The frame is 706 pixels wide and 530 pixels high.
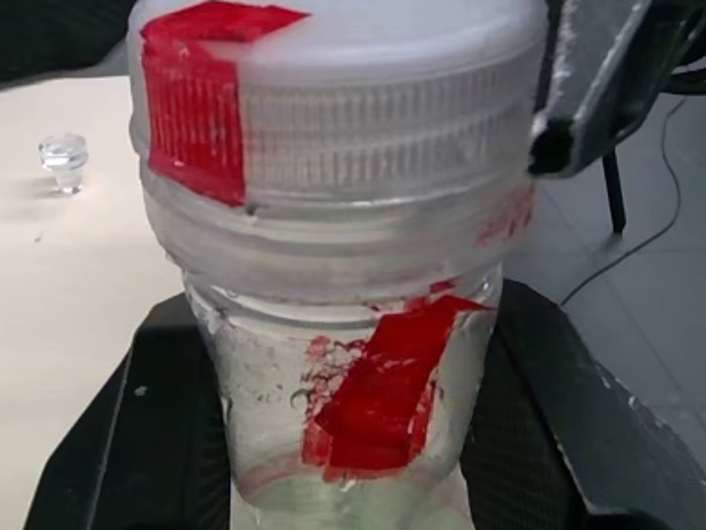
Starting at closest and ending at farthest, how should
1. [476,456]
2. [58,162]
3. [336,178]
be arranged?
[336,178], [476,456], [58,162]

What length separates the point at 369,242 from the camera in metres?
0.06

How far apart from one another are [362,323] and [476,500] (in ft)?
0.10

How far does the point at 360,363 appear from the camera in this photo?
6.3 cm

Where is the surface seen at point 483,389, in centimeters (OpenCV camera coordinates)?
(1.3, 1.2, 7.4)

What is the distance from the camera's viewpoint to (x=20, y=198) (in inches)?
16.17

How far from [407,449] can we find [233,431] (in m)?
0.02

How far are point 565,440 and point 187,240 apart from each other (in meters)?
0.04

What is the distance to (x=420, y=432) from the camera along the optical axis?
0.231ft

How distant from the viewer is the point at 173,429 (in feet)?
0.20

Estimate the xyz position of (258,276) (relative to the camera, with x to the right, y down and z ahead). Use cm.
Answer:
(-0.8, 0.1, 5.9)

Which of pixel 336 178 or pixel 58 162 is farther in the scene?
pixel 58 162

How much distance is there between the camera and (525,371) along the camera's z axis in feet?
0.22

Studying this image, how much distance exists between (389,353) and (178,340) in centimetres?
2.2

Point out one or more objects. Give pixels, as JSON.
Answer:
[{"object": "small clear stopper", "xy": [64, 157]}]

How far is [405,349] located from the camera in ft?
0.21

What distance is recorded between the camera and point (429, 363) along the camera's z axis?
0.213ft

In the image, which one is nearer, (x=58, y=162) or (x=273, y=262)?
(x=273, y=262)
